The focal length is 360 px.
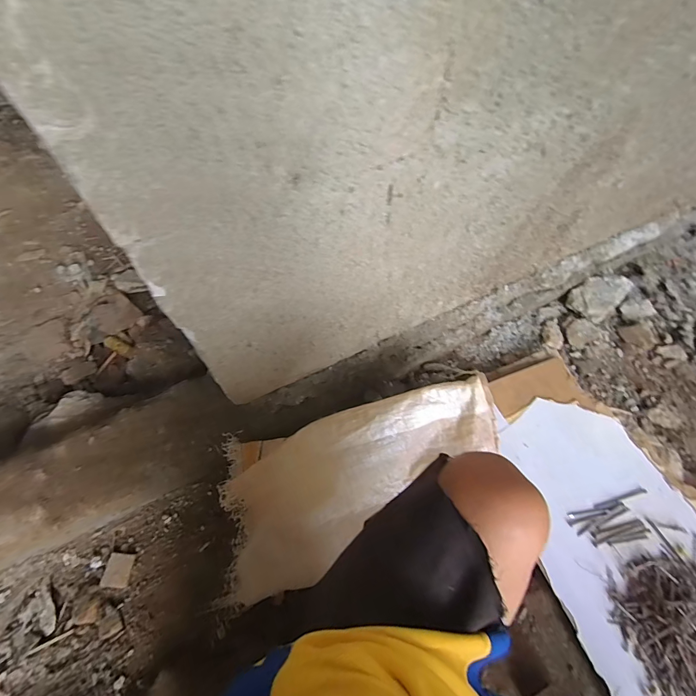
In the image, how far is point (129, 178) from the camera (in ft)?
0.968

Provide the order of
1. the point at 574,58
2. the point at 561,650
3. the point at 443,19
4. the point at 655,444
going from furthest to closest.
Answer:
the point at 655,444 > the point at 561,650 > the point at 574,58 > the point at 443,19

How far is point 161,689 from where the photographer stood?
1.848ft

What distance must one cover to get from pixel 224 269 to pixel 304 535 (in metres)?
0.453

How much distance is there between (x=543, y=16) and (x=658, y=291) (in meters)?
0.799

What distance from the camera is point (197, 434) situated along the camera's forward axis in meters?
0.704

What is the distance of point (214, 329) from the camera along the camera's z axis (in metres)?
0.482

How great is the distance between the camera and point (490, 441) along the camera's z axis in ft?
2.020

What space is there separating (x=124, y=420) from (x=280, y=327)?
0.419 meters

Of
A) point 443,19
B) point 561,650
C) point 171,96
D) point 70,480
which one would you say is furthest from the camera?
point 70,480

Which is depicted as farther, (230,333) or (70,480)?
(70,480)

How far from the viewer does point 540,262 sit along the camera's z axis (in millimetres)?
806

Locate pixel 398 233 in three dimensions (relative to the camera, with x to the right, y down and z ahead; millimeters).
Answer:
(70, -161, 507)

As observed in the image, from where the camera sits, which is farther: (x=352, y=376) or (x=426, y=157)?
(x=352, y=376)

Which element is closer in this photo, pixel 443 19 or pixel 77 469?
pixel 443 19

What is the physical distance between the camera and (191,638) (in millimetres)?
612

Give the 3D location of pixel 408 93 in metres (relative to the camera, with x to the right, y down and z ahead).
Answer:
(0.058, -0.249, 0.352)

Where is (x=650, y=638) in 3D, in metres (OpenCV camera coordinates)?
(0.447, 0.432, 0.554)

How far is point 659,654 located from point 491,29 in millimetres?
841

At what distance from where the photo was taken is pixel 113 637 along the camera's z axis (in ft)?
2.016

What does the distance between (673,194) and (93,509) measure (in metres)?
1.413

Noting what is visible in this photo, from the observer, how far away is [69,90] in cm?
23.6

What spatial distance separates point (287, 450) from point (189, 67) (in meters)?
0.528
